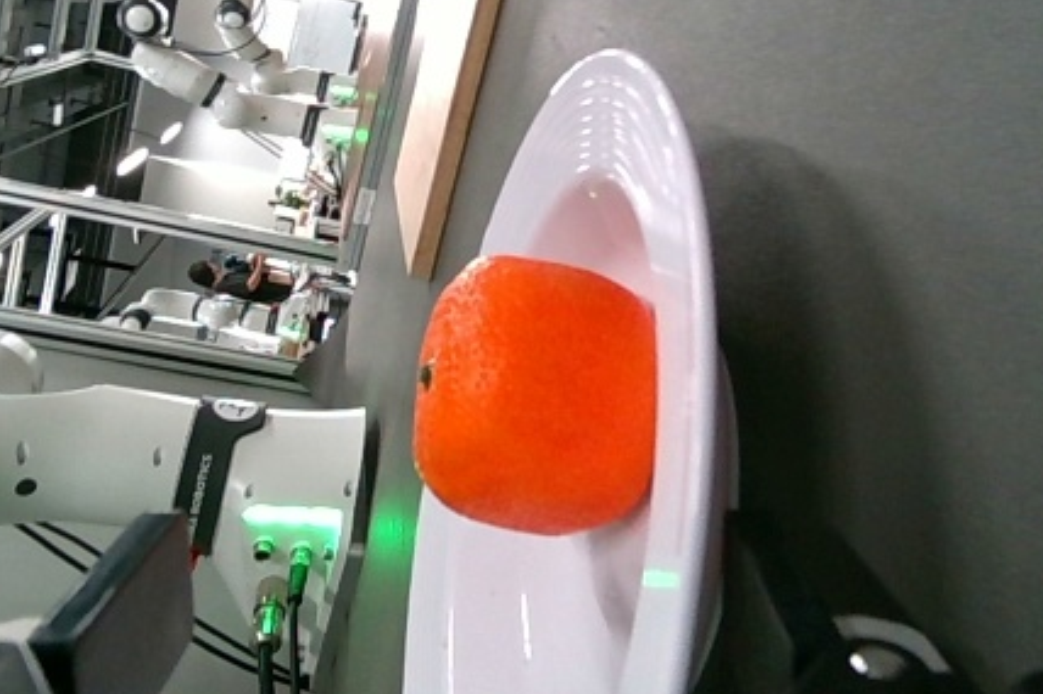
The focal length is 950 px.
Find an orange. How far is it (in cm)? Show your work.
Position in the image: (534, 412)
Opposite edges: (523, 528), (552, 265)
Apparent size = √((552 − 523)² + (528 − 265)²) = 265 px
Real size ≈ 6.2 cm
Distance = focal length × real size / apparent size = 950 × 6.2 / 265 = 22.2 cm
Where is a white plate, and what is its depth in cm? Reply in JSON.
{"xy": [551, 644], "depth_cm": 24.4}
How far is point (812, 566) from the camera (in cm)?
16.4
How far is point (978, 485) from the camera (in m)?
0.134
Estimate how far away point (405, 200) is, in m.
0.789
